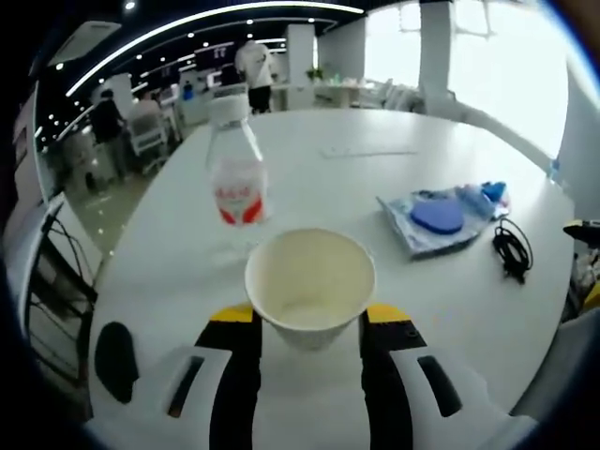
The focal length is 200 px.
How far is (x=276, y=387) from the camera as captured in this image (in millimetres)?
121

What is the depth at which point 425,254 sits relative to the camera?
8.83 inches

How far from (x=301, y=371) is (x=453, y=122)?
67.09 inches

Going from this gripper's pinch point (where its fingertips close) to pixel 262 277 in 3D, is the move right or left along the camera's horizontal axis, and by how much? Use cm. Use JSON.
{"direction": "left", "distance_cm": 2.4}

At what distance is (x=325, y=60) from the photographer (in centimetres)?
462.2

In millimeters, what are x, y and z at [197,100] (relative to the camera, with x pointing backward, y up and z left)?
(-3407, 2695, 2500)

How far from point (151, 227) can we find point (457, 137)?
3.867ft

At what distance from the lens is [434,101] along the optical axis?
1069 millimetres

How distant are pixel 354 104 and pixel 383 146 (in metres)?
2.61

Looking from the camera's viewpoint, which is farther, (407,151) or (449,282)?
(407,151)

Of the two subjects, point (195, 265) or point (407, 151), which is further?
point (407, 151)

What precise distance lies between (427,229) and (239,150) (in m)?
0.26

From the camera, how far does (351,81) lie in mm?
2811

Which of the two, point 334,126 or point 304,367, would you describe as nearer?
point 304,367

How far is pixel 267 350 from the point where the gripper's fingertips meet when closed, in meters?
0.08

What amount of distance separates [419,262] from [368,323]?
0.575 ft

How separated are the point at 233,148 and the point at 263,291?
0.360 feet

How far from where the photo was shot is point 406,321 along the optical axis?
7.8cm

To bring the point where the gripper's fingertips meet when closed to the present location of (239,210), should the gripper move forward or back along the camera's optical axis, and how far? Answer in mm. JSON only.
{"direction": "forward", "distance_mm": 46}

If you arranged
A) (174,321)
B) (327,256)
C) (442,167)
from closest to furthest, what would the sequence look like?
(327,256) < (174,321) < (442,167)

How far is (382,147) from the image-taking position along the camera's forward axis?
49.1cm

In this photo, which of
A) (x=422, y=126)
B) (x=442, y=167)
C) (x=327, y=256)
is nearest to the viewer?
(x=327, y=256)

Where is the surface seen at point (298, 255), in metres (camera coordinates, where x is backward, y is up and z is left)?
(-0.122, -0.022, 0.006)

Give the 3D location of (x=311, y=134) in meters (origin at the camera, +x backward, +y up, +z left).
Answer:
(-0.571, 0.261, -0.013)

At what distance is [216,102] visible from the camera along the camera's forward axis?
12.0cm

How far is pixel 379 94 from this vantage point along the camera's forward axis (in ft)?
7.47

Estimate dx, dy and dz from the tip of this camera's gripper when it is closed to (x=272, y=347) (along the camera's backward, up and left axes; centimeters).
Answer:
(-2.6, -6.4, 2.9)
